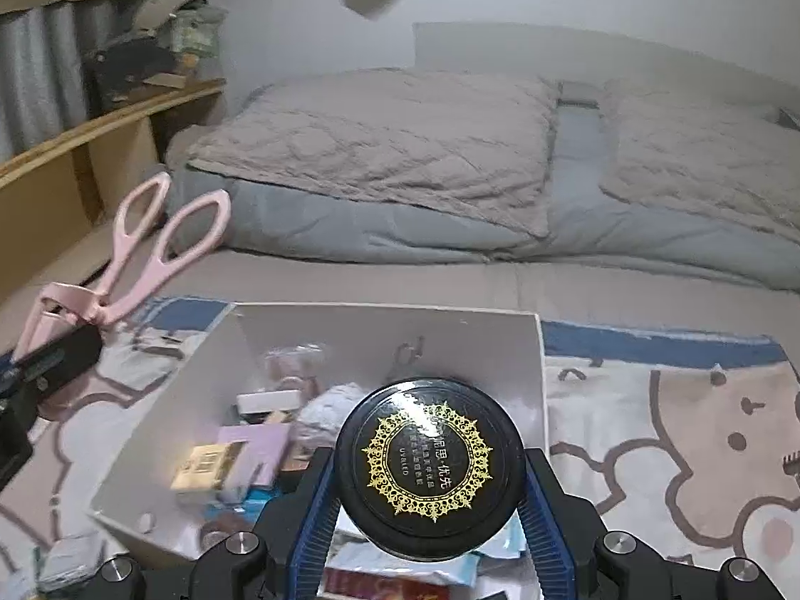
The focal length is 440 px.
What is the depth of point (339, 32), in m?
0.889
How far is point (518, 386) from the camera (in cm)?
41.5
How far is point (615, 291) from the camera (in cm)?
63.9
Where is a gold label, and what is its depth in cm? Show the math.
Location: (427, 453)
Edges: (369, 486), (481, 439)
Size in pixels = √((481 − 369)² + (486 − 439)²) = 121 px
Actual size ≈ 3.0 cm
Distance = focal length × actual size / size in pixels = 440 × 3.0 / 121 = 10.9 cm
